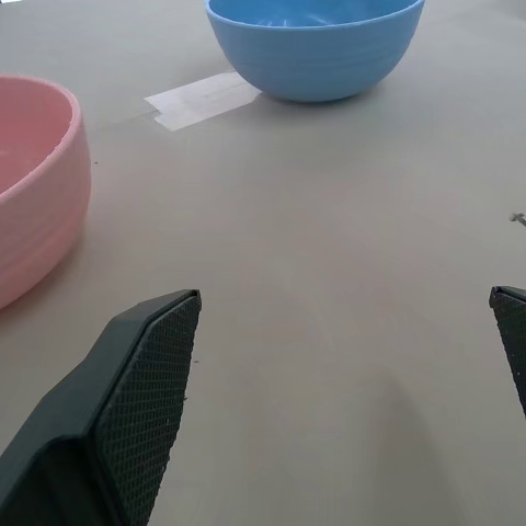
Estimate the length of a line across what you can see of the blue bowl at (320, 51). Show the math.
True span ≈ 11.0 cm
Opposite edges: (223, 51), (404, 51)
Span in pixels = 404 − 223 = 181 px
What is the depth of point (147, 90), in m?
0.34
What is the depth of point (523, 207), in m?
0.20
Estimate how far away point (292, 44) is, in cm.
23.0
